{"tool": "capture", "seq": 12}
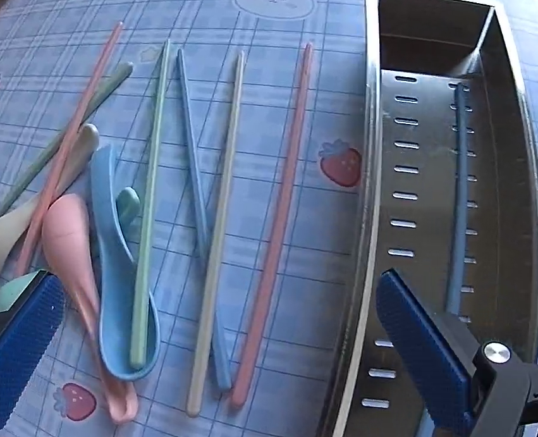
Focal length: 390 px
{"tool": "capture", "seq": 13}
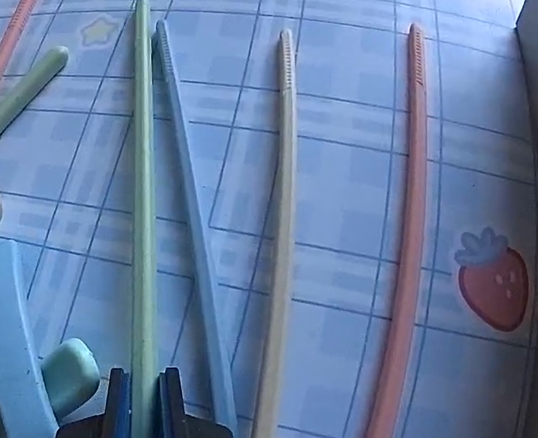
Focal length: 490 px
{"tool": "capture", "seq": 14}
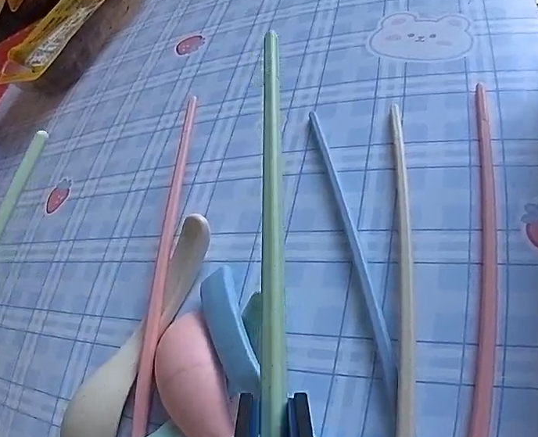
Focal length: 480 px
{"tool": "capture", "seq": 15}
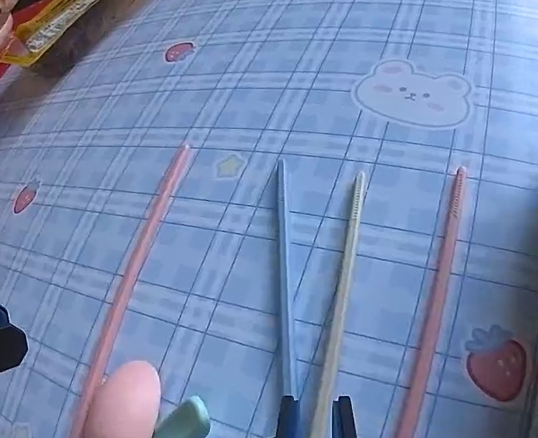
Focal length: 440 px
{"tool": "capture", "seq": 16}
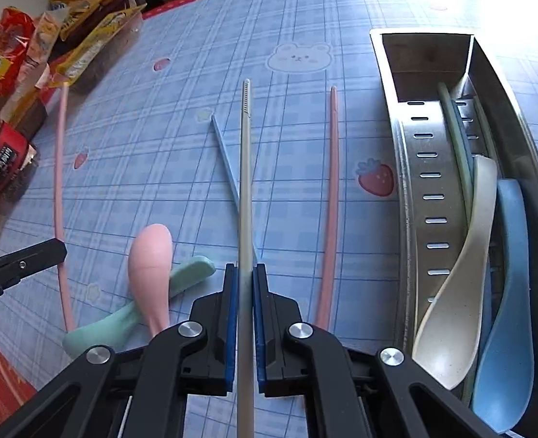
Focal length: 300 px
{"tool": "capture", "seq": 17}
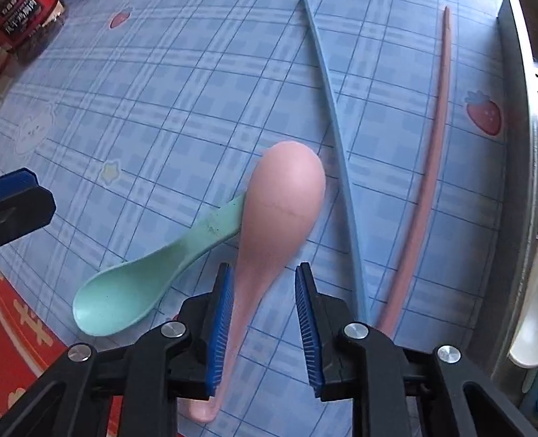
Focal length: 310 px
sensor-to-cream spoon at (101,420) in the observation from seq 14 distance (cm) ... 20.3
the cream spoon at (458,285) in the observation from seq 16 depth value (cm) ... 13.5
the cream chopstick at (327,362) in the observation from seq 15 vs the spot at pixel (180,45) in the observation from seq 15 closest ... cream chopstick at (327,362) in the observation from seq 15
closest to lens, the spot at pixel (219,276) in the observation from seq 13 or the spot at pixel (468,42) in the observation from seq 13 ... spot at pixel (219,276) in the observation from seq 13
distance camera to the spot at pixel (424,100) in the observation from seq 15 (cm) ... 22.4
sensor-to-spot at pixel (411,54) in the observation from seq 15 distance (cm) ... 24.8
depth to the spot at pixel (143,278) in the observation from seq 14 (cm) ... 25.6
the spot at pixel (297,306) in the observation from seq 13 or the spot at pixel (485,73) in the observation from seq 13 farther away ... spot at pixel (485,73) in the observation from seq 13
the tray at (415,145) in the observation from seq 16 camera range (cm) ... 18.6
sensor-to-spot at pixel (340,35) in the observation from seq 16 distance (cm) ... 25.5
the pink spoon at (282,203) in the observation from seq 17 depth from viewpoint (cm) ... 13.8
